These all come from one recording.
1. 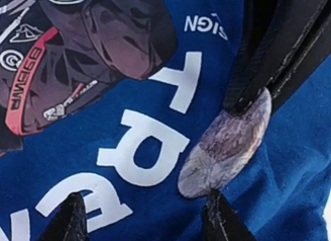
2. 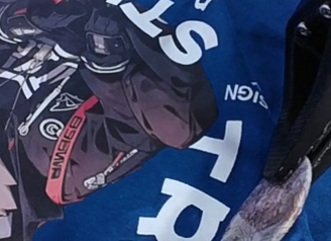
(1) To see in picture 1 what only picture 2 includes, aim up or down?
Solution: up
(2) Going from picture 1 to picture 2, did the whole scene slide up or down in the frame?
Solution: down
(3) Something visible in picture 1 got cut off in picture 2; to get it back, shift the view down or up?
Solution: down
